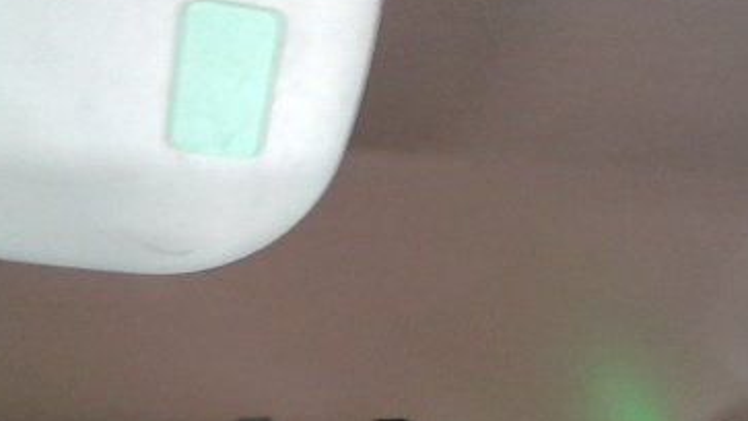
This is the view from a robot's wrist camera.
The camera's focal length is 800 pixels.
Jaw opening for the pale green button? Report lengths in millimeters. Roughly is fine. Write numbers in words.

twenty-six millimetres

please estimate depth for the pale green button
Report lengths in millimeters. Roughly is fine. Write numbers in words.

two hundred four millimetres

